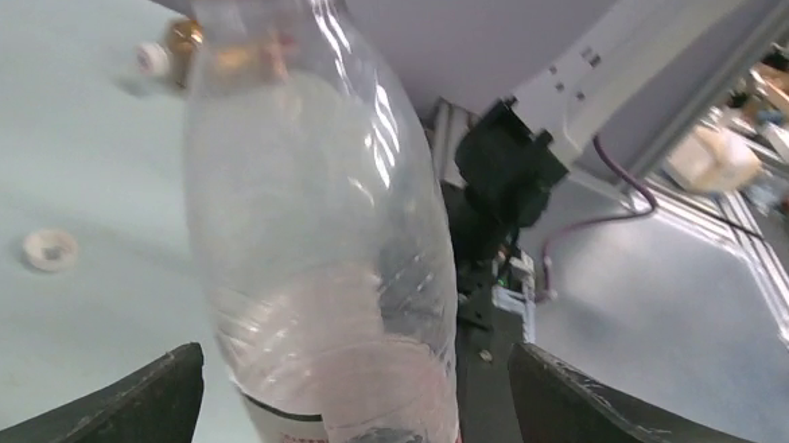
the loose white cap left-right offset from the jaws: 222 millimetres to the left
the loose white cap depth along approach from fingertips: 182 millimetres
